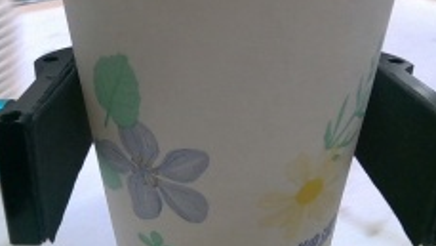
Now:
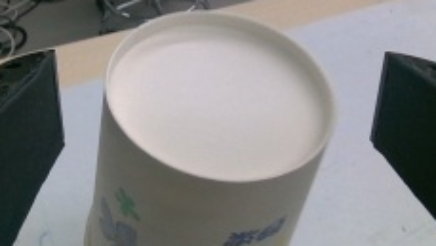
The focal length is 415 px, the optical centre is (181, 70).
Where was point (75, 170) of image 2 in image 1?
out of view
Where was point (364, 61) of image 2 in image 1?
hidden
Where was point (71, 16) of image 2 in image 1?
out of view
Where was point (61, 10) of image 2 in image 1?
out of view
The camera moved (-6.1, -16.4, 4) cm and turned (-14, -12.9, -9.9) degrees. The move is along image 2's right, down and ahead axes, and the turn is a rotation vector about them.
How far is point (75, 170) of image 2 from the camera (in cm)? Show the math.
Same point in image 1: out of view, so can't triangulate
Estimated depth ~ 28.0 cm
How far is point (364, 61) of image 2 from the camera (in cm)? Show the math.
Same point in image 1: hidden, so can't triangulate
Estimated depth ~ 38.7 cm
